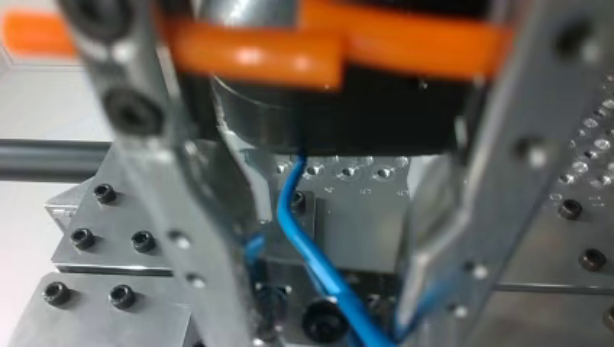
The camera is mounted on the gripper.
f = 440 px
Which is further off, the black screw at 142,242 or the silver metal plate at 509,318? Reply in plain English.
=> The black screw, it's more distant.
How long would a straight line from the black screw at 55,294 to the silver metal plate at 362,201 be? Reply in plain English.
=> ~15.0 cm
